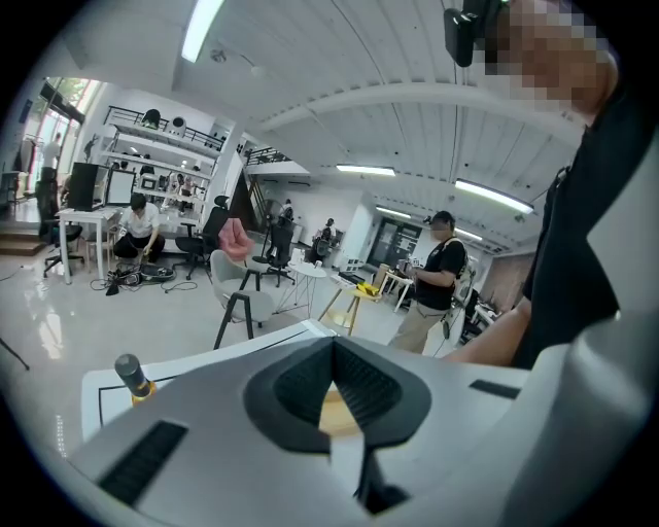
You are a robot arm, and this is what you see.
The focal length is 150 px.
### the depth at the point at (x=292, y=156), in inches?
134.9 in

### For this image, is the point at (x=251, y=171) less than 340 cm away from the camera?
no

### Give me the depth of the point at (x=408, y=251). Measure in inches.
183.9 in

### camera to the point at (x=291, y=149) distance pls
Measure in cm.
326.8 cm

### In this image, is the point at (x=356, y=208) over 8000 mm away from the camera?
no

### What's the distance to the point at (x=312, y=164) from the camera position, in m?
3.918 m

